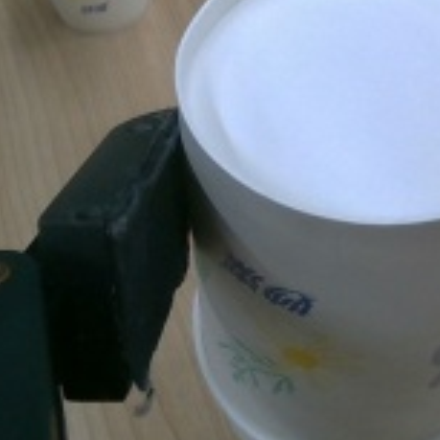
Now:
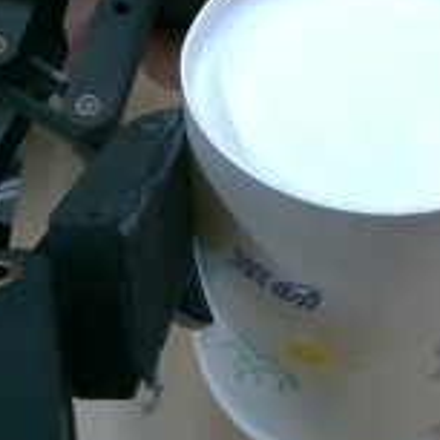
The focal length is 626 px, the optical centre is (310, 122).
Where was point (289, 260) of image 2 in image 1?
moved
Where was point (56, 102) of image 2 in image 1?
out of view
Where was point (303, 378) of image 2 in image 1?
moved
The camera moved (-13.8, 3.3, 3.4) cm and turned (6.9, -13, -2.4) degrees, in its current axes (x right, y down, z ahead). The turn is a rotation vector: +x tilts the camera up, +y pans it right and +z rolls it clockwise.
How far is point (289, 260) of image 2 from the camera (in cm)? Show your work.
Same point in image 1: it moved, so can't triangulate
Depth ≈ 7.8 cm
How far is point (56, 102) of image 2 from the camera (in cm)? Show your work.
Same point in image 1: out of view, so can't triangulate
Depth ≈ 13.8 cm
